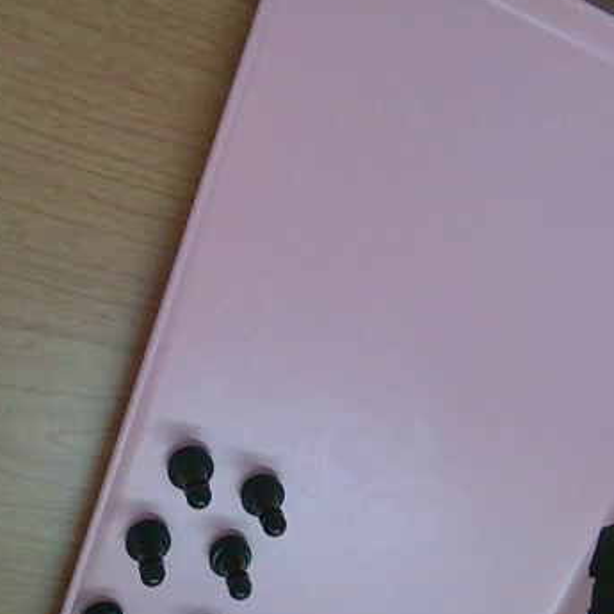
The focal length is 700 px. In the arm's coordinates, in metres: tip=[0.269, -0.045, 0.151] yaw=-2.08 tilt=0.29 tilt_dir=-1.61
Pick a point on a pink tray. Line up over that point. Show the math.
Pink tray: at (492, 225)
Where the gripper would land: (162, 306)
Gap right in the image ~ 0.116 m
Gap up in the image ~ 0.019 m
Image right, in the arm's axes = (cos(yaw), sin(yaw)) = (cos(-2.08), sin(-2.08)) = (-0.487, -0.873)
Image up, in the arm's axes = (-sin(yaw), cos(yaw)) = (0.873, -0.487)
Move = gap right * image right + gap up * image up = 0.116 * (-0.487, -0.873) + 0.019 * (0.873, -0.487) = (-0.040, -0.111) m
Goal = tip + move = (0.269, -0.045) + (-0.040, -0.111) = (0.229, -0.156) m
Length of the move = sqrt((-0.040)**2 + (-0.111)**2) = 0.118 m
Already lined up (within 0.02 m)? 0.118 >= 0.02, so no
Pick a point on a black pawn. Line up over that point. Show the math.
Black pawn: at (148, 540)
Where the gripper would land: (162, 306)
Gap right in the image ~ -0.008 m
Gap up in the image ~ -0.084 m
Image right, in the arm's axes = (cos(yaw), sin(yaw)) = (cos(-2.08), sin(-2.08)) = (-0.487, -0.873)
Image up, in the arm's axes = (-sin(yaw), cos(yaw)) = (0.873, -0.487)
Move = gap right * image right + gap up * image up = -0.008 * (-0.487, -0.873) + (-0.084) * (0.873, -0.487) = (-0.069, 0.048) m
Goal = tip + move = (0.269, -0.045) + (-0.069, 0.048) = (0.200, 0.003) m
Length of the move = sqrt((-0.069)**2 + 0.048**2) = 0.084 m
Already lined up (within 0.02 m)? 0.084 >= 0.02, so no
